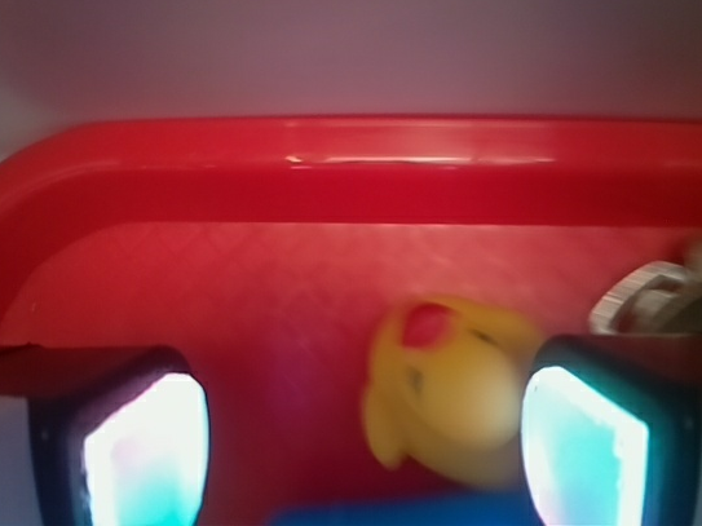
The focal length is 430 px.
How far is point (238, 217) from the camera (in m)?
0.099
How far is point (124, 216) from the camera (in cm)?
10.0
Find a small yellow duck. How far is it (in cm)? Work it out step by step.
Position in the image: (445, 390)
Opposite edges: (431, 469), (465, 300)
Span in the image = √((465 − 431)² + (469 − 300)²) = 172 px
True span ≈ 3.5 cm
Depth = focal length × true span ÷ span in the image = 430 × 3.5 ÷ 172 = 8.8 cm
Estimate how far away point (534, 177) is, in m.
0.086
